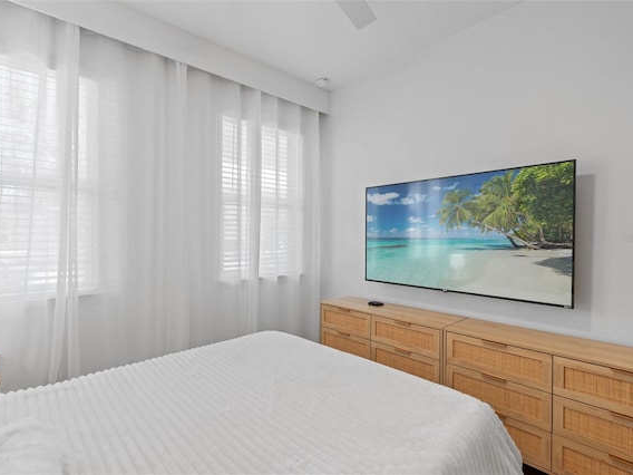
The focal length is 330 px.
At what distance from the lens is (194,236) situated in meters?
2.67

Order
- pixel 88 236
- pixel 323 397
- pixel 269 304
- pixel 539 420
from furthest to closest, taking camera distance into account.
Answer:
1. pixel 269 304
2. pixel 88 236
3. pixel 539 420
4. pixel 323 397

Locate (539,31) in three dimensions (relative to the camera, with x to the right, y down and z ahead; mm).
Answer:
(1459, -1345, 2232)

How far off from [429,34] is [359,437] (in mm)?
2808

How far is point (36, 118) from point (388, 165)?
2626 mm

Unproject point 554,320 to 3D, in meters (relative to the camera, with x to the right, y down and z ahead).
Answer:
(1.51, 0.53, 2.17)

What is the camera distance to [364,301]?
3.09 meters

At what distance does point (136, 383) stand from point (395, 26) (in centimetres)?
283

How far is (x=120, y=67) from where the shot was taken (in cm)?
230

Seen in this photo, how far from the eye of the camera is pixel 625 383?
1608 mm

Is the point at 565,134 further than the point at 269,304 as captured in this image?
No

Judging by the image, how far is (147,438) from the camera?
106 centimetres

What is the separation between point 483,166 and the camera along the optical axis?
2.51 metres

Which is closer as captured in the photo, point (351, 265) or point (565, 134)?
point (565, 134)

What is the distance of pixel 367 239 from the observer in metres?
3.11

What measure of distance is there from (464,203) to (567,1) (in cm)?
135

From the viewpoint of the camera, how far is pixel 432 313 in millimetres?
2622

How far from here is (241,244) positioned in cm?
297

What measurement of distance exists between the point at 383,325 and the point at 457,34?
7.64 feet

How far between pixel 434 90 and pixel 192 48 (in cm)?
197

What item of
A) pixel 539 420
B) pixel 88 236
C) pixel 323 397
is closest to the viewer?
pixel 323 397

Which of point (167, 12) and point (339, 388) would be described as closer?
point (339, 388)

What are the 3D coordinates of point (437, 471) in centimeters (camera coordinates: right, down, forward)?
(33, 64, 93)
